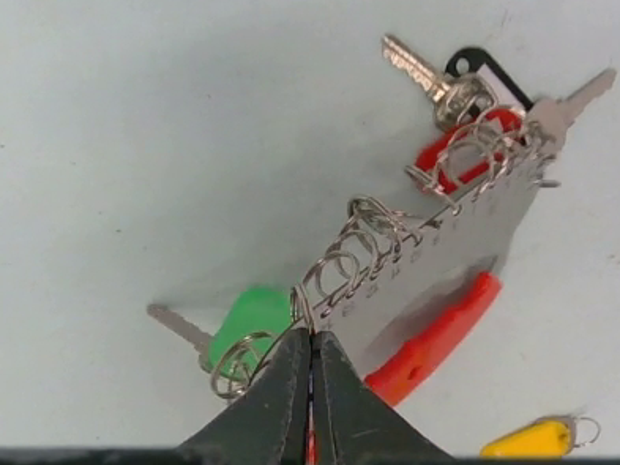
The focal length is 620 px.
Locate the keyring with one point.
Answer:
(467, 226)

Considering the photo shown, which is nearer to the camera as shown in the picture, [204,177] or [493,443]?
[204,177]

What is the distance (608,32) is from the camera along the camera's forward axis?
26.2 centimetres

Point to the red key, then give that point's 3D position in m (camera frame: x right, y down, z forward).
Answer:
[467, 148], at (0.061, -0.032, 0.241)

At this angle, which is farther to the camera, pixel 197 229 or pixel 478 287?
pixel 478 287

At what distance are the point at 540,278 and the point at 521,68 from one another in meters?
0.090

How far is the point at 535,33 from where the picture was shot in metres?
0.253

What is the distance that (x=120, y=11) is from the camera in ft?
0.693

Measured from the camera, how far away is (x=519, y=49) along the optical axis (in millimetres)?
253

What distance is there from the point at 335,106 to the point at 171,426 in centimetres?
13.8

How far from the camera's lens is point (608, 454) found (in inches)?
11.71

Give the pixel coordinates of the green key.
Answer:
[248, 325]

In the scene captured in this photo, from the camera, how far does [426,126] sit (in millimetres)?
247

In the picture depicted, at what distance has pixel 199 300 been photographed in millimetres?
232

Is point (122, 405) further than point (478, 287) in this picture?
No

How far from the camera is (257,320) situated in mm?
220

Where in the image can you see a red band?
[436, 338]

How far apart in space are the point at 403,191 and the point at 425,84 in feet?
0.139

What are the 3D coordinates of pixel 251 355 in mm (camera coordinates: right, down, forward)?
(-20, 43, 212)

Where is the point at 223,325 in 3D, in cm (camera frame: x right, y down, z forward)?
(-3.3, 3.6, 23.4)

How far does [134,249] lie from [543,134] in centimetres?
16.8

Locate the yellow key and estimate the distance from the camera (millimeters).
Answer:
(529, 440), 277 millimeters
